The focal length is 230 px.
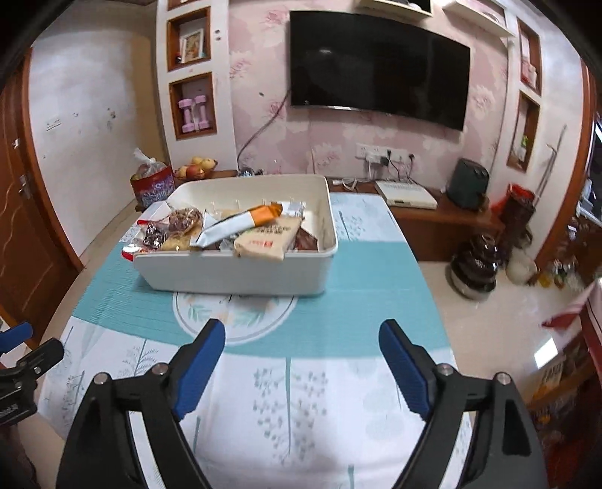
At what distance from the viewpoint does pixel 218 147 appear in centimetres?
117.6

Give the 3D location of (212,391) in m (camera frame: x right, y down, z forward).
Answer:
(-0.104, 0.156, 0.223)

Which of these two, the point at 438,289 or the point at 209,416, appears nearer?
the point at 209,416

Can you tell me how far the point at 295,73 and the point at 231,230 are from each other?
3.751 feet

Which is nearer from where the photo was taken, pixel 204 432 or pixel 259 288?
pixel 204 432

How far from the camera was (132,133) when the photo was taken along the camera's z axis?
1.678 meters

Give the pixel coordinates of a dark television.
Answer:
(380,64)

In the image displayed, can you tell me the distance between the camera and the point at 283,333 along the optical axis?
0.288 m

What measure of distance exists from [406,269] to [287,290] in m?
0.204

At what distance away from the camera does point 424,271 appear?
127.6 centimetres

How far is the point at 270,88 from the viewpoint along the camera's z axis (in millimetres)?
1027

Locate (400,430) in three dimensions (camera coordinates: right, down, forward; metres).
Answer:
(0.108, 0.188, 0.183)

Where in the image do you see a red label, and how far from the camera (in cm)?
(266, 243), 25.9 cm

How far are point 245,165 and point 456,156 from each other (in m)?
1.419

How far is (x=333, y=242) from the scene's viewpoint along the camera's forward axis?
11.42 inches

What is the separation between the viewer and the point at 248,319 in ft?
0.995

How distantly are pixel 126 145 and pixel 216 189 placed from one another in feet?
7.428

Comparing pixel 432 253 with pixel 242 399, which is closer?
pixel 242 399

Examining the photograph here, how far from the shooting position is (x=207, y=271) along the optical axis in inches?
11.11
